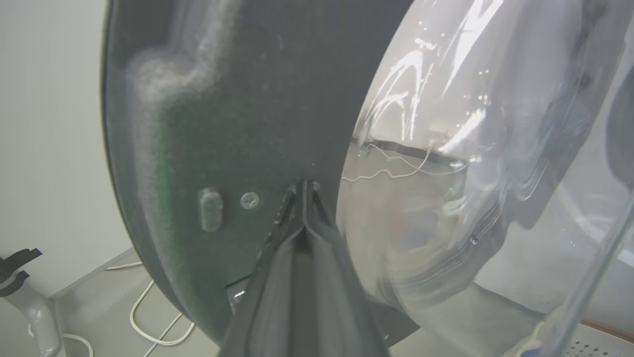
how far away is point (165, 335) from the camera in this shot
Roughly 56.7 cm
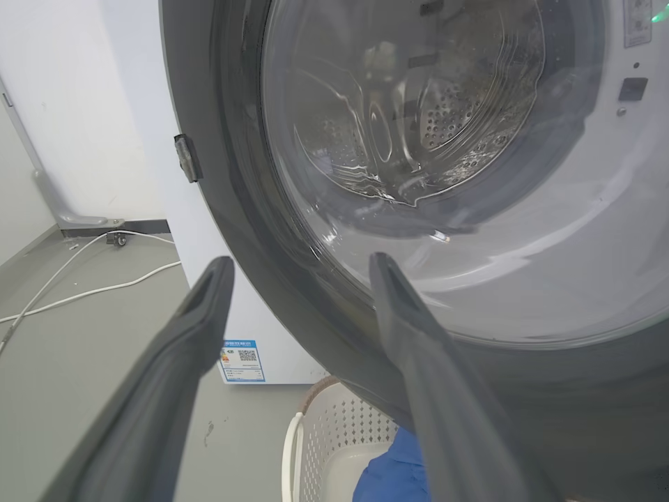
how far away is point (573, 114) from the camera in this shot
Roughly 35.7 cm
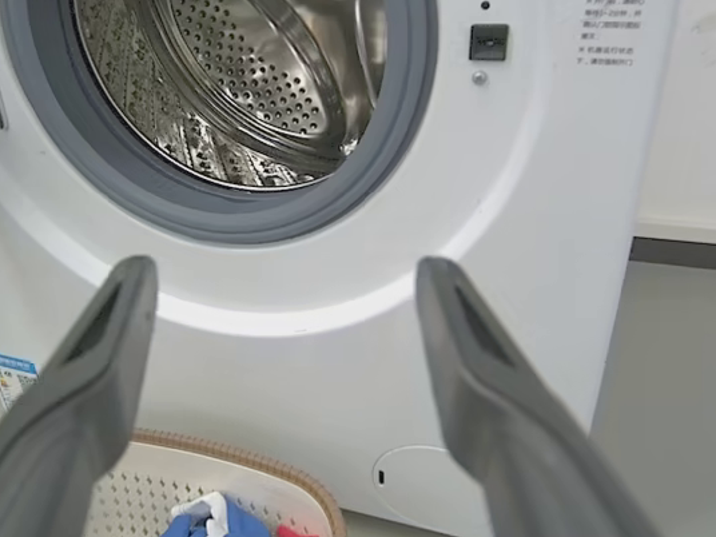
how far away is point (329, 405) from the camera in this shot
Roughly 59.1 cm
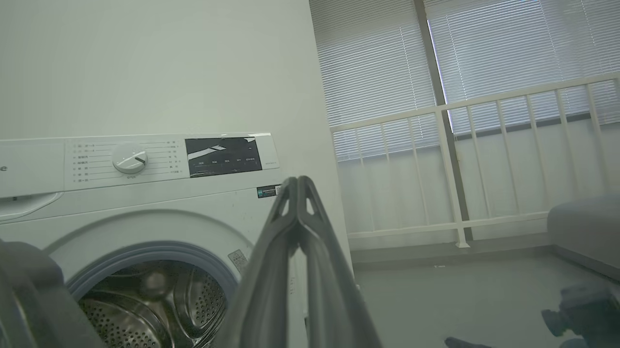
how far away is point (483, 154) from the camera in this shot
Roughly 162.0 cm
